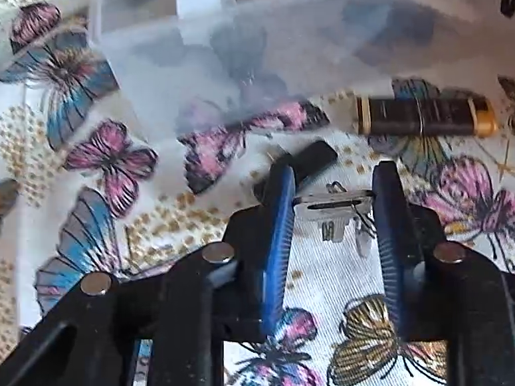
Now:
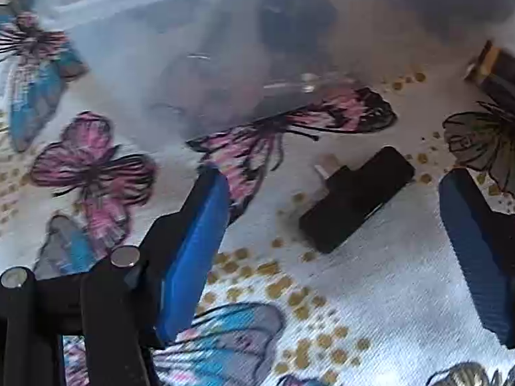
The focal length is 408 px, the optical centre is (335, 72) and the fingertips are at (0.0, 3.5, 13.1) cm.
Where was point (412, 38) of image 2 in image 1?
[346, 62]
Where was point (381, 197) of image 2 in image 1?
[313, 174]
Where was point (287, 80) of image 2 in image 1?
[250, 93]
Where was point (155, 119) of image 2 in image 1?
[158, 123]
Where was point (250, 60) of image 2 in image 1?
[225, 76]
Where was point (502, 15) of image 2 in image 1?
[421, 42]
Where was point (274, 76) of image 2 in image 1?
[241, 89]
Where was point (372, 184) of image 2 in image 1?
[307, 165]
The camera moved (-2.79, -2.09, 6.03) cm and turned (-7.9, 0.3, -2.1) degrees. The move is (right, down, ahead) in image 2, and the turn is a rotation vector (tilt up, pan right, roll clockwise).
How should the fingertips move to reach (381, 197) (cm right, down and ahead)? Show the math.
In image 1: (313, 174)
Lens distortion: small
Without the rotation = (313, 174) rotated by (7.9, -0.3, 2.1) degrees = (309, 115)
Shift in y = 115 − 197 = -82 px
Pixels from centre = 115 − 72 = 43 px
Depth = (focal length × move down − pixels from centre × move ahead) / shift = (408 × (-2.09) − 43 × 6.03) / (-82) = (-852.72 − 259.29) / (-82) = -1112.01 / (-82) = 13.6 cm
Right of the camera ≈ 1.6 cm
Down from the camera ≈ 4.3 cm
Offset = (right, down, depth) − fingertips = (1.6, 4.3, 13.6) − (0.0, 3.5, 13.1) = (1.6, 0.8, 0.5) cm
Would the fingertips close on that exact spot? yes
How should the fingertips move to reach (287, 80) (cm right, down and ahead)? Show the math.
In image 1: (250, 93)
Lens distortion: small
Without the rotation = (250, 93) rotated by (7.9, -0.3, 2.1) degrees = (248, 33)
Shift in y = 33 − 80 = -47 px
Pixels from centre = 33 − 72 = -39 px
Depth = (focal length × move down − pixels from centre × move ahead) / shift = (408 × (-2.09) − (-39) × 6.03) / (-47) = (-852.72 − (-235.17)) / (-47) = -617.55 / (-47) = 13.1 cm
Right of the camera = (x − centre x) × depth / focal length = (287 − 335) × 13.1 / 408 = -1.5 cm
Down from the camera = (y − centre y) × depth / focal length = (80 − 72) × 13.1 / 408 = 0.3 cm
Offset = (right, down, depth) − fingertips = (-1.5, 0.3, 13.1) − (0.0, 3.5, 13.1) = (-1.5, -3.2, 0.0) cm
Would the fingertips close on that exact spot? no
